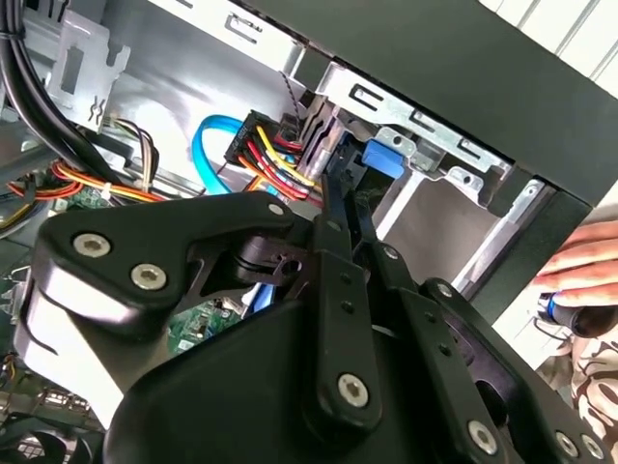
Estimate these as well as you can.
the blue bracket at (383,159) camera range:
15.2 cm
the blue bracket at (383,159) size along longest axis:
1.7 cm
